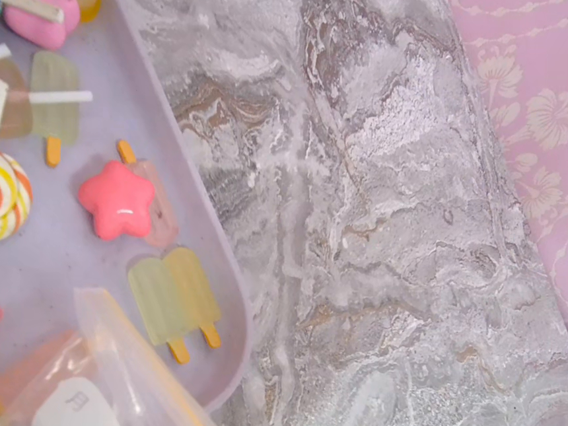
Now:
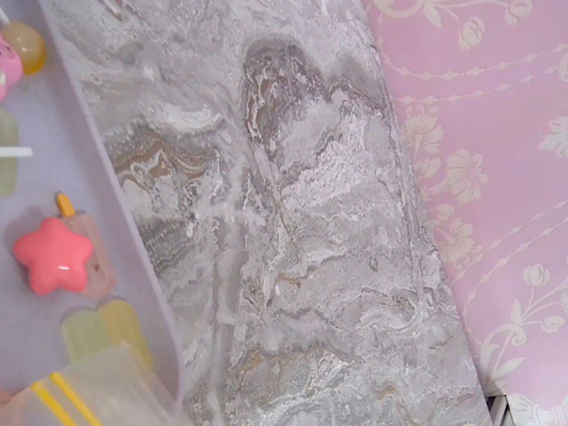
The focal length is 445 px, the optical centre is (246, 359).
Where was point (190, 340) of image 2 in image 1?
[256, 293]
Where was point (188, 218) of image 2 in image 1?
[249, 168]
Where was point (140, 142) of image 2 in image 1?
[198, 90]
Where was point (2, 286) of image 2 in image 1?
[69, 233]
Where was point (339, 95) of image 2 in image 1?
[403, 37]
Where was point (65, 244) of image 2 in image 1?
[128, 188]
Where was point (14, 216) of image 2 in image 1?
[78, 165]
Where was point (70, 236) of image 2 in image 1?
[132, 179]
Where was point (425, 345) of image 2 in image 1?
[509, 305]
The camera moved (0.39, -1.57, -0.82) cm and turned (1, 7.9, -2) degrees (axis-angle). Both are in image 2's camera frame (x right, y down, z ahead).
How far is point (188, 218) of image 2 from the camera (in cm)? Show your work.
Match in image 1: (249, 168)
Lens distortion: small, but non-square pixels can throw off triangulation
Depth by eye: about 20.9 cm
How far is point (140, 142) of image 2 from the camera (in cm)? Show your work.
Match in image 1: (198, 90)
Lens distortion: small, but non-square pixels can throw off triangulation
Depth by eye: about 19.6 cm
